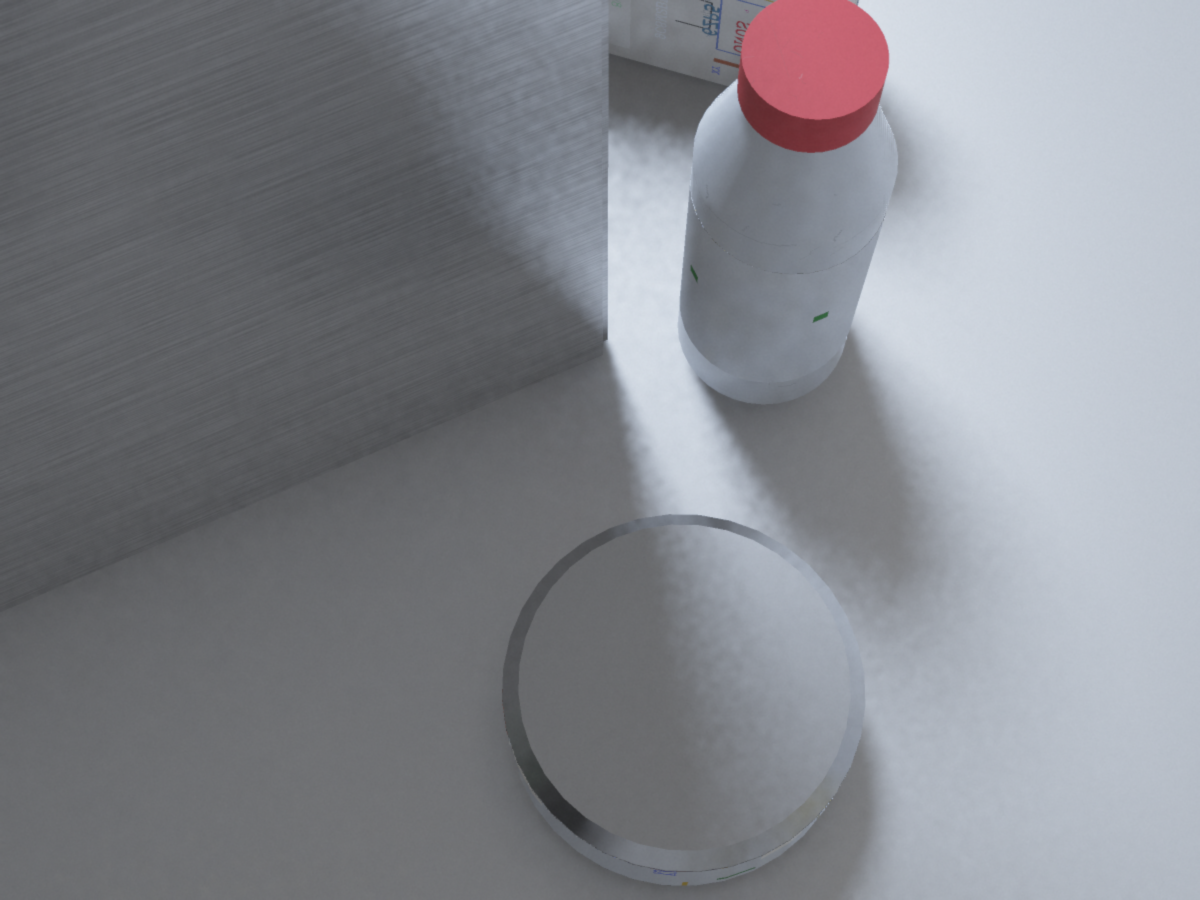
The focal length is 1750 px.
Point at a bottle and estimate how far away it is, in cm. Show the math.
Pixel: (786, 202)
Edges: (689, 190), (886, 210)
Size in the image = sqrt((886 - 689)^2 + (210 - 190)^2) = 198 px
Actual size ≈ 4.4 cm
Distance = focal length * actual size / size in the image = 1750 * 4.4 / 198 = 38.9 cm
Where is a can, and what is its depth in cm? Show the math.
Pixel: (682, 698)
Edges: (683, 514), (683, 885)
Size in the image = 885 - 514 = 371 px
Actual size ≈ 8.7 cm
Distance = focal length * actual size / size in the image = 1750 * 8.7 / 371 = 41.0 cm
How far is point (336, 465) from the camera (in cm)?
45.9
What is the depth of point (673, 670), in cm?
40.6
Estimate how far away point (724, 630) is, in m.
0.41
